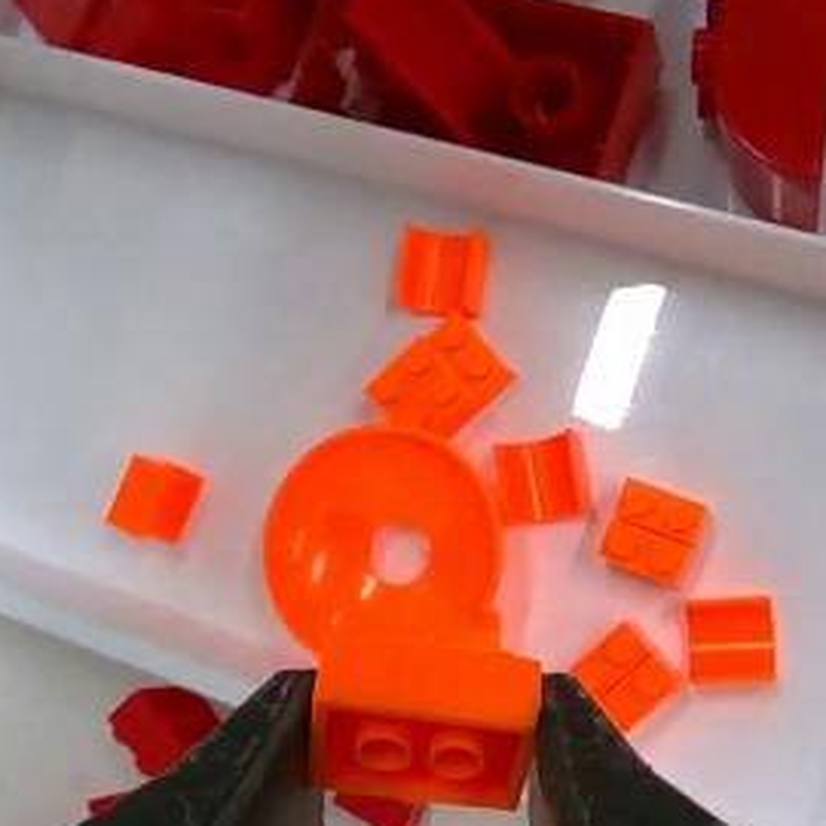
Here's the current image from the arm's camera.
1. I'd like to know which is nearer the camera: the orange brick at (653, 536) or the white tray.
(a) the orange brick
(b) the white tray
(a) the orange brick
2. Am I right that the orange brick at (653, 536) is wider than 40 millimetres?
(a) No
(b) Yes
(a) No
